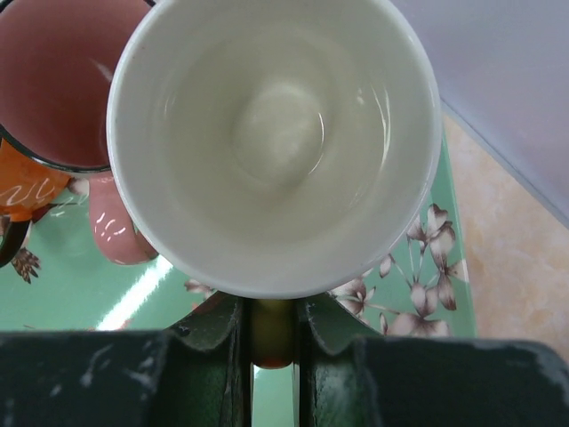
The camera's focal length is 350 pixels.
### Camera distance of the spot at (x=36, y=217) (millimetres)? Roughly is fine.
I'd say 253 millimetres.

### Distance of the spot at (x=309, y=54) from the lens (millimetres)? Roughly is fine.
It's about 113 millimetres away.

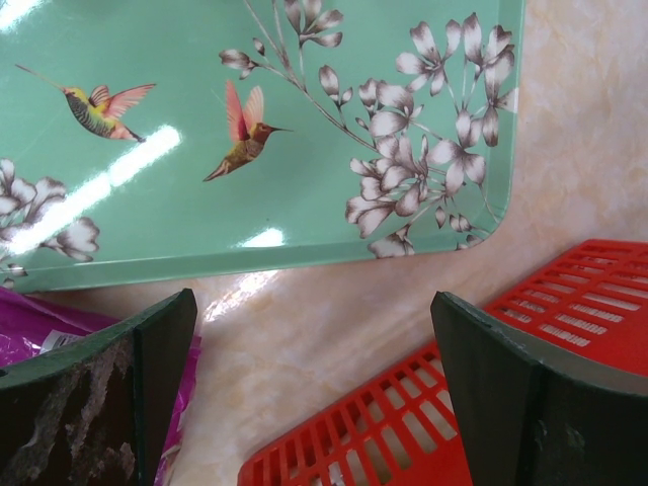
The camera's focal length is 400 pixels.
### Camera distance of the spot at (x=271, y=272) (millimetres)? Roughly is fine.
I'd say 304 millimetres.

### Distance of the spot at (x=310, y=18) from the lens (millimetres)? Roughly is fine.
It's about 267 millimetres away.

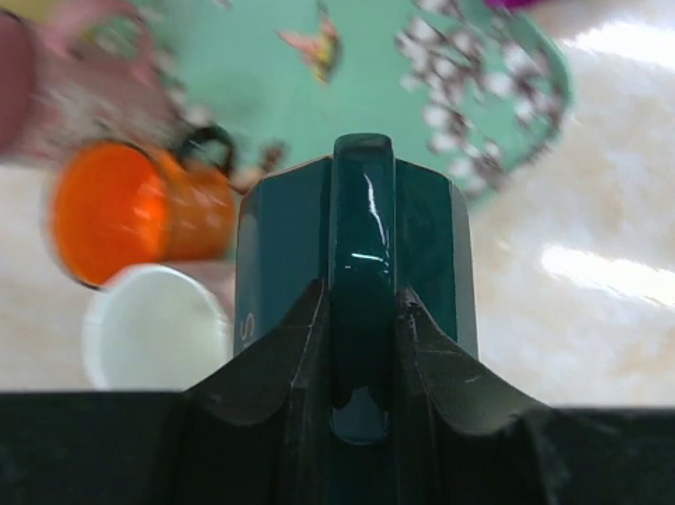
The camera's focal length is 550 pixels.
### Camera distance of the spot at (x=373, y=177) (millimetres)? Roughly is fine.
I'd say 128 millimetres.

### Distance of the spot at (x=383, y=75) from the lens (millimetres)? Roughly is fine.
It's about 353 millimetres away.

